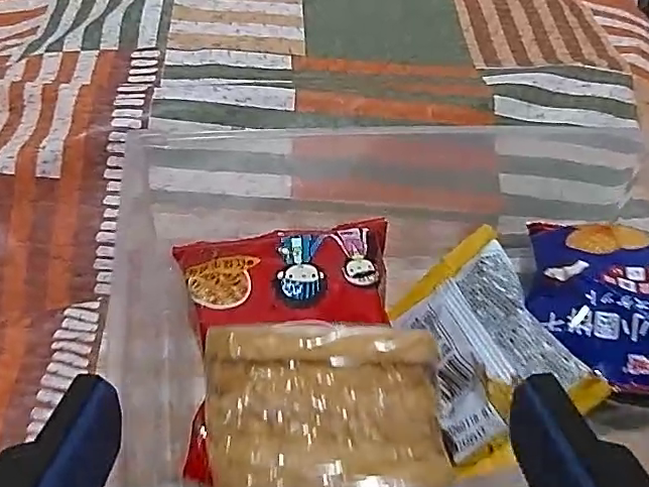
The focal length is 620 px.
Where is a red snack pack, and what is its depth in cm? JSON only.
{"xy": [279, 273], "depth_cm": 23.8}
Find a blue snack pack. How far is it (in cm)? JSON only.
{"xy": [599, 291], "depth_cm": 23.6}
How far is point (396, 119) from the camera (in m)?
0.34
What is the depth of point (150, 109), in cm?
31.0
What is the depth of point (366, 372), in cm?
14.1
